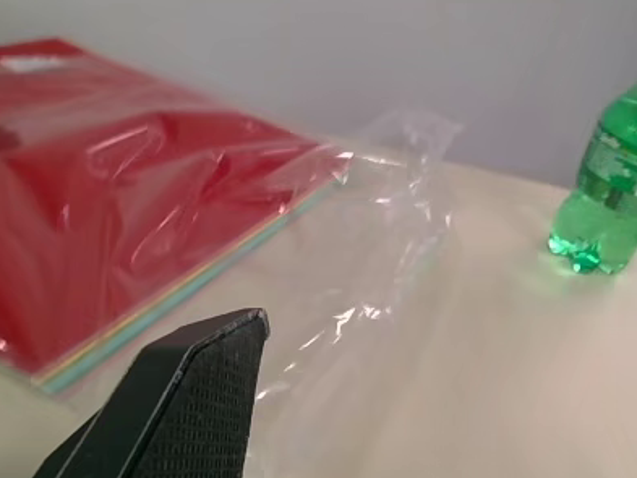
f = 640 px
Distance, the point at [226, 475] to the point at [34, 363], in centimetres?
23.1 centimetres
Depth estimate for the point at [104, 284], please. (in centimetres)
33.2 centimetres
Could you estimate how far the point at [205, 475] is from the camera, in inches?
3.0 inches
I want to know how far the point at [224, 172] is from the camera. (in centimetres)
45.2 centimetres
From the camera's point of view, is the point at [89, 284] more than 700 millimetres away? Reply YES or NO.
NO
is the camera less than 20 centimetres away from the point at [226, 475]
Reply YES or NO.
YES
